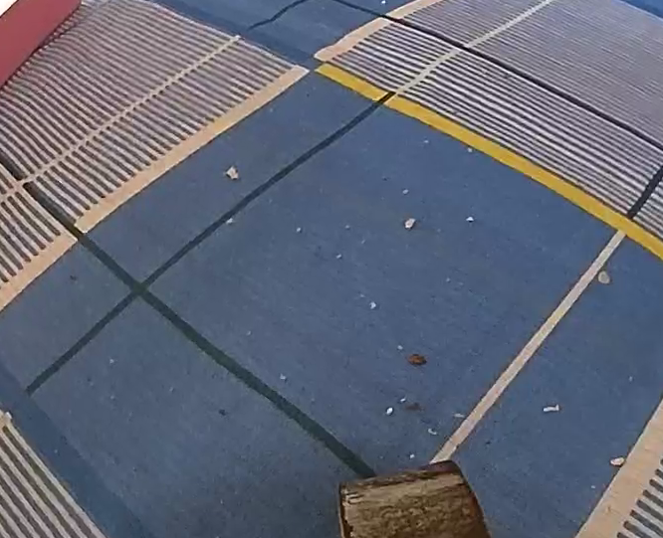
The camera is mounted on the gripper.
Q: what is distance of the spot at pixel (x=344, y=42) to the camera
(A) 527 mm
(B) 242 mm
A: (B) 242 mm
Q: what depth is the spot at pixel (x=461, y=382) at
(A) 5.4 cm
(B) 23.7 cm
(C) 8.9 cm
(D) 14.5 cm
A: (D) 14.5 cm
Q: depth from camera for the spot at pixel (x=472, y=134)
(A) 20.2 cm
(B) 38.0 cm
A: (A) 20.2 cm
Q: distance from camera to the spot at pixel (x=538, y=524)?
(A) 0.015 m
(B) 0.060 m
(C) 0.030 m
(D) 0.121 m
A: (D) 0.121 m
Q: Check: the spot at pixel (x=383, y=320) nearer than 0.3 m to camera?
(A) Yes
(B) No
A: (A) Yes
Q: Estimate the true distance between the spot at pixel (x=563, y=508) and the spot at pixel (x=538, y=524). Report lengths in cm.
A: 0.7 cm
